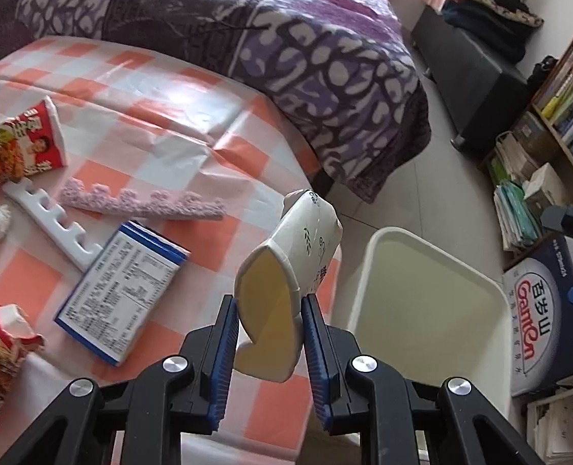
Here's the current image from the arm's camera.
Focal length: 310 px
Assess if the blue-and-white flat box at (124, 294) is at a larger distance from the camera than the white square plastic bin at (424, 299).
No.
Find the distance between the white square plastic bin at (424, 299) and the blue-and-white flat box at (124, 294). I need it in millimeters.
348
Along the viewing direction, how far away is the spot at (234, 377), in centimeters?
19.8
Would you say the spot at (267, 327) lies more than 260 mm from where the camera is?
No.
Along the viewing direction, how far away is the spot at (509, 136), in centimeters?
87.9
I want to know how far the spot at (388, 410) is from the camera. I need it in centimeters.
5.9
